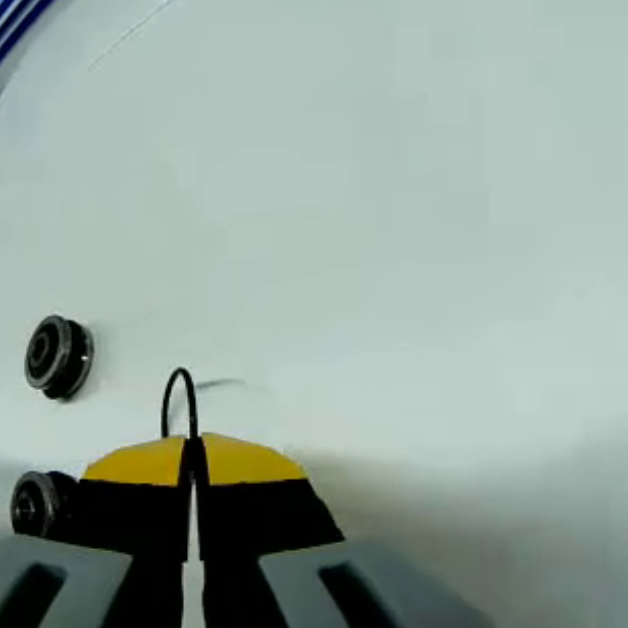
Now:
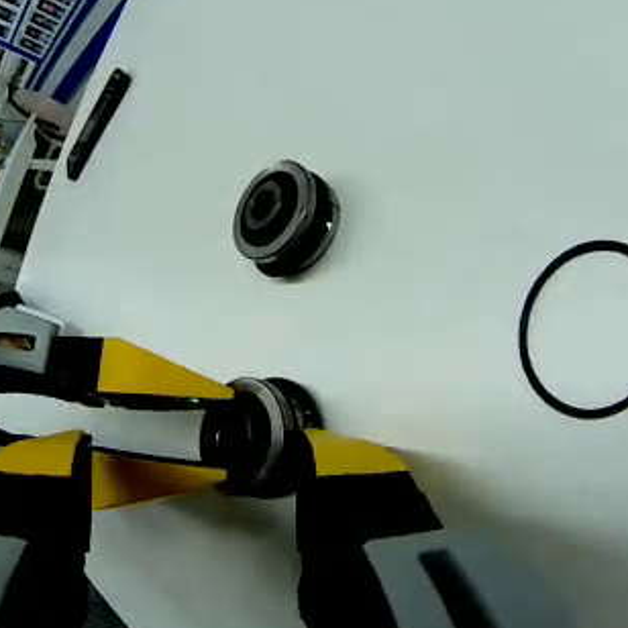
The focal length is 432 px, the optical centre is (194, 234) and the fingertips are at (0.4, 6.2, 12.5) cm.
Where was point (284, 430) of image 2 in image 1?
[53, 508]
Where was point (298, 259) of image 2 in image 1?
[65, 387]
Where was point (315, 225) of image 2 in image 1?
[70, 363]
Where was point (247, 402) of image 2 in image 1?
[31, 488]
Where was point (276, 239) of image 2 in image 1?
[46, 374]
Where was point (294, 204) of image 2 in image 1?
[56, 349]
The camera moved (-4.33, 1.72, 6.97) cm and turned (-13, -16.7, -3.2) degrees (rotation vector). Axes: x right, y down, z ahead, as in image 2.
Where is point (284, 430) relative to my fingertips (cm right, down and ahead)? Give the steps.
In image 1: (53, 508)
Lens distortion: too large to triangulate
Depth ~ 11.9 cm
Right of the camera ~ 2.7 cm
Down from the camera ~ 5.9 cm
Offset = (right, down, depth) - fingertips = (2.7, 5.9, 11.9) - (0.4, 6.2, 12.5) = (2.3, -0.3, -0.6) cm
Between the fingers? maybe
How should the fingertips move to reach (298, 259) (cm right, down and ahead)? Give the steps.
In image 1: (65, 387)
Lens distortion: too large to triangulate
Depth ~ 15.4 cm
Right of the camera = (x - centre x) * depth / focal length = (298 - 194) * 15.4 / 432 = 3.7 cm
Down from the camera = (y - centre y) * depth / focal length = (259 - 234) * 15.4 / 432 = 0.9 cm
Offset = (right, down, depth) - fingertips = (3.7, 0.9, 15.4) - (0.4, 6.2, 12.5) = (3.3, -5.3, 2.9) cm
Between the fingers? no
